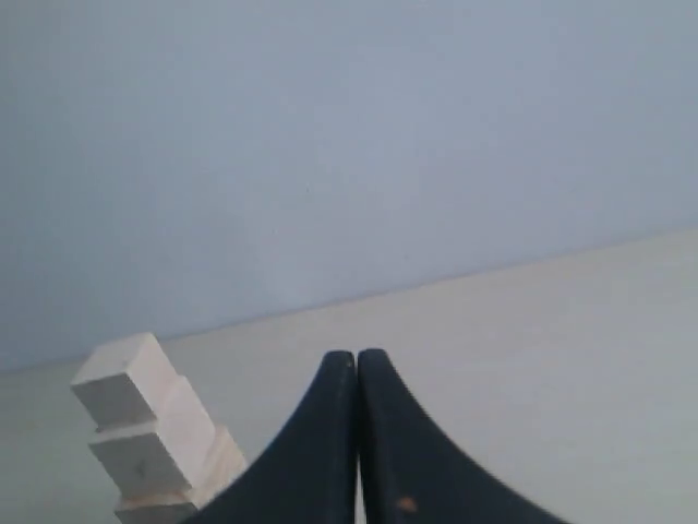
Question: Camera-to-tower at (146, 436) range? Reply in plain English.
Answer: About 326 millimetres from the camera.

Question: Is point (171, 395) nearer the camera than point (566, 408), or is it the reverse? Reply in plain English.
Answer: point (171, 395)

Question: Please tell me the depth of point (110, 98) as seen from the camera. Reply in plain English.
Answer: Somewhere near 647 millimetres.

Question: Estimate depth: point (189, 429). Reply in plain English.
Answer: 352 millimetres.

